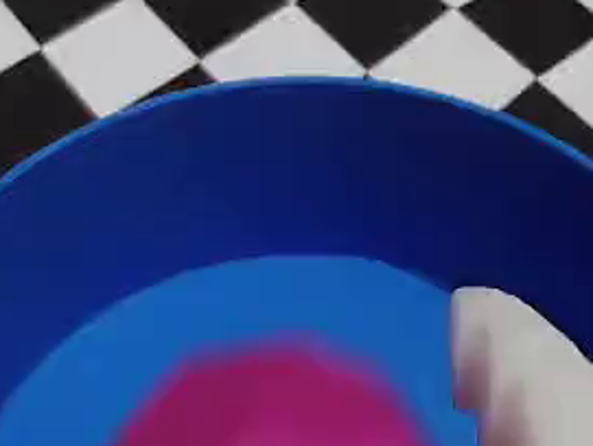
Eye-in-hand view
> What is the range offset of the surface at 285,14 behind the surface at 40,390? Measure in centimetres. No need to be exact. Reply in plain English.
Around 4 centimetres, I think.
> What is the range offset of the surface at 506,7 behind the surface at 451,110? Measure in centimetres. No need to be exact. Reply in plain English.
Around 6 centimetres, I think.
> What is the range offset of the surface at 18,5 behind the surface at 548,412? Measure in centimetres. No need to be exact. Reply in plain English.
Around 11 centimetres, I think.
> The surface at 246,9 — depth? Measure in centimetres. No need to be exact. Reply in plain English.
20 centimetres, roughly.
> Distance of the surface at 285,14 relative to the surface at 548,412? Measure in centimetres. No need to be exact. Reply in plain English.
About 12 centimetres.
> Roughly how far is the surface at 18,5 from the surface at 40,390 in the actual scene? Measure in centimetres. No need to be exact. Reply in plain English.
roughly 7 centimetres
